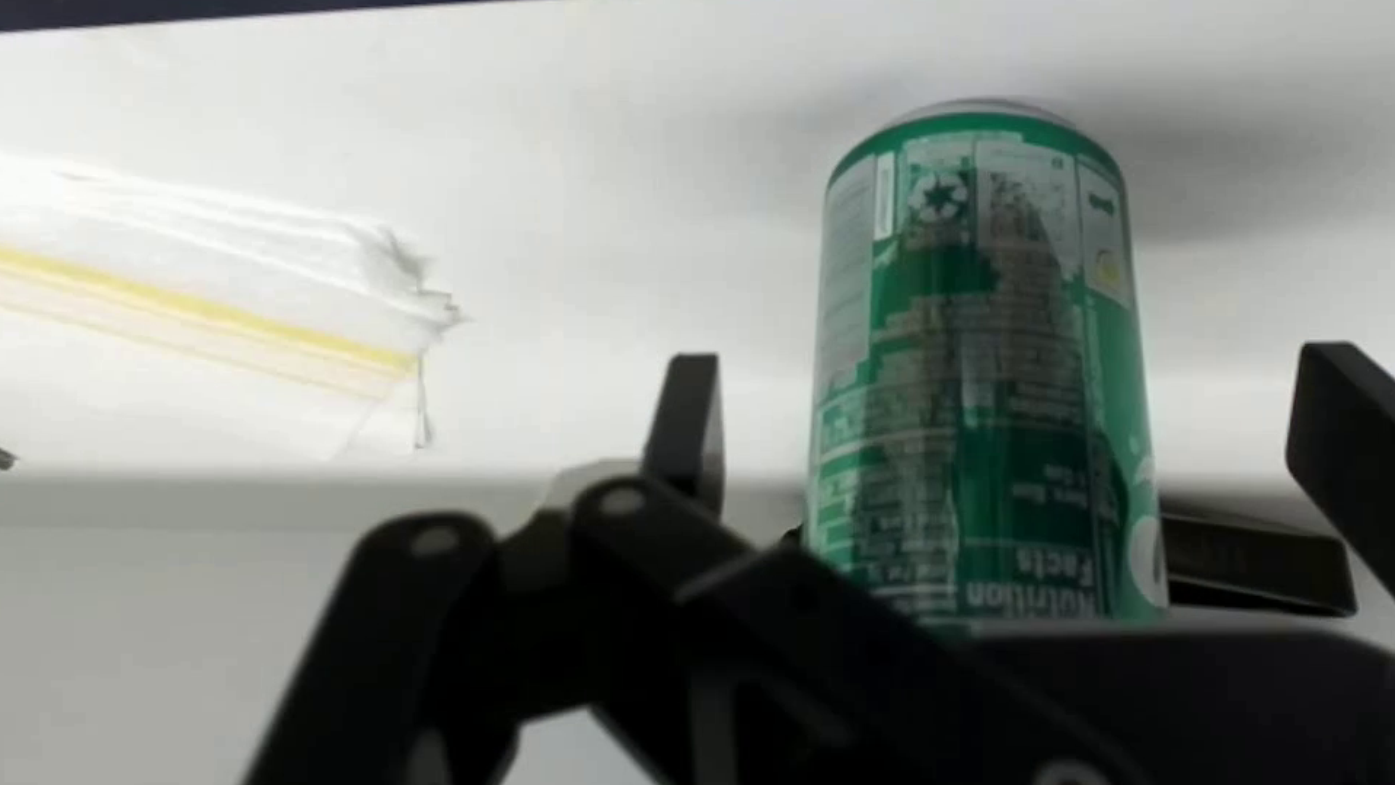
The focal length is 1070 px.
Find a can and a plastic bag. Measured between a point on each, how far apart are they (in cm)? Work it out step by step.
Can: at (979, 340), depth: about 16.5 cm
Plastic bag: at (127, 297), depth: about 29.1 cm
Offset in the image plane: about 21.2 cm
Depth offset = 29.1 - 16.5 = 12.6 cm
Total distance = sqrt(offset in the image plane^2 + depth offset^2) = sqrt(21.2^2 + 12.6^2) = 24.7 cm
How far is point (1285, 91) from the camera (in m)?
0.18
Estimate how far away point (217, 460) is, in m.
0.42
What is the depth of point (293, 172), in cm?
22.9
